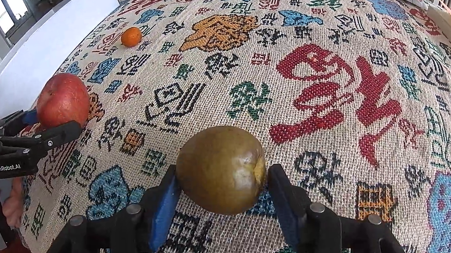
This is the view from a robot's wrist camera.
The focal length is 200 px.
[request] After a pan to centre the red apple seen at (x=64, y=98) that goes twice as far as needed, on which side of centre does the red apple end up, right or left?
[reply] Right.
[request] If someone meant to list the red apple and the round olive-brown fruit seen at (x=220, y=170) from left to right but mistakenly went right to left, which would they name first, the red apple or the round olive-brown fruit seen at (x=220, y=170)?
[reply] The round olive-brown fruit.
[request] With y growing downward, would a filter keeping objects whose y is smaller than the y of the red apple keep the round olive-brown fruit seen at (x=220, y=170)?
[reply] No.
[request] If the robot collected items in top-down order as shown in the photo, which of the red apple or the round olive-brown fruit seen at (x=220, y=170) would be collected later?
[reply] The round olive-brown fruit.
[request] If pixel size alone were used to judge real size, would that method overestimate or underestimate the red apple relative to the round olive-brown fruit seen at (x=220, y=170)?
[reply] Underestimate.
